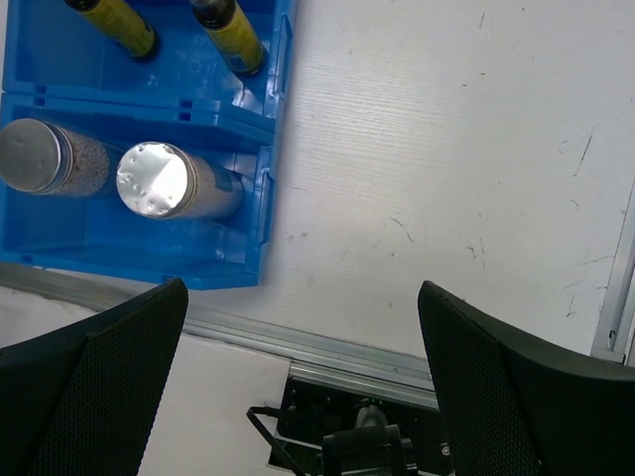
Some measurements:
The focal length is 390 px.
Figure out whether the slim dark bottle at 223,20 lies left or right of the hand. left
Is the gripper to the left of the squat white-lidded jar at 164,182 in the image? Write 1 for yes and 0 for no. 0
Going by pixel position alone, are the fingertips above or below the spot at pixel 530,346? above
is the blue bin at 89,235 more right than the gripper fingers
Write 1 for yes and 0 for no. 0
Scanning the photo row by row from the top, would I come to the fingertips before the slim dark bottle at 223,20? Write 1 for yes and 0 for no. 0
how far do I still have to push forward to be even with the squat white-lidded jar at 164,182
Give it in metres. roughly 0.135 meters
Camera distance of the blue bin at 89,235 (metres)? roughly 0.455 meters
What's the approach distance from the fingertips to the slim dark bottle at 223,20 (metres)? roughly 0.263 meters
